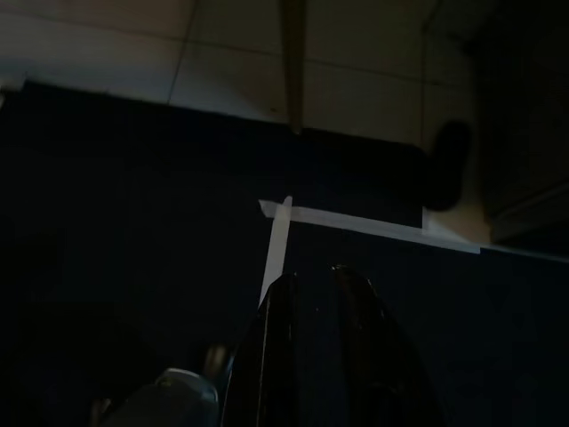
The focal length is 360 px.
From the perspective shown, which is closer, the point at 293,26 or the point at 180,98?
the point at 293,26

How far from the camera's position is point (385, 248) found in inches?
26.78

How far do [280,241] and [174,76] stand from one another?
0.443m

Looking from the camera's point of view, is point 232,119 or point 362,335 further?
point 232,119

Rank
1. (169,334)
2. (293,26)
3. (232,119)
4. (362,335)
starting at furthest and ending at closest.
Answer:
(232,119) > (169,334) > (293,26) > (362,335)

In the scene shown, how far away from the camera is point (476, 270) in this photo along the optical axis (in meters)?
0.675

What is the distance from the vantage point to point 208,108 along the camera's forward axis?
30.10 inches

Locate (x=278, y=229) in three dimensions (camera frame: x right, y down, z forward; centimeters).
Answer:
(-1.2, 3.9, 68.5)

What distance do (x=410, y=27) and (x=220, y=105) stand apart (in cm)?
49.7

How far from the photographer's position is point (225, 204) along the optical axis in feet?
2.293

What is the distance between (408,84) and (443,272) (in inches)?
16.48

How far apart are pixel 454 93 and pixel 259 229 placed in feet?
1.753

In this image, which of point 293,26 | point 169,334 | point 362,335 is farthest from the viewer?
point 169,334

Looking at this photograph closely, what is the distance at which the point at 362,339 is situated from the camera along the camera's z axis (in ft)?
0.237

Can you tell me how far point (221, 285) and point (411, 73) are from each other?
622 millimetres

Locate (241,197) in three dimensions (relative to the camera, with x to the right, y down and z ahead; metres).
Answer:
(-0.085, -0.024, 0.703)

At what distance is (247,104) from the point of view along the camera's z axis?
76.8cm

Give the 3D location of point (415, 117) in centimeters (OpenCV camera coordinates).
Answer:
(28.2, -19.7, 77.2)

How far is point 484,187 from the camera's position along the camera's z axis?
2.370ft

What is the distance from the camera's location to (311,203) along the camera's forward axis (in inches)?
27.63

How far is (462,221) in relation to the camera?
70.0 cm

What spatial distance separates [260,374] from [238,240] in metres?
0.621

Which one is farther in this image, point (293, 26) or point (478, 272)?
point (478, 272)
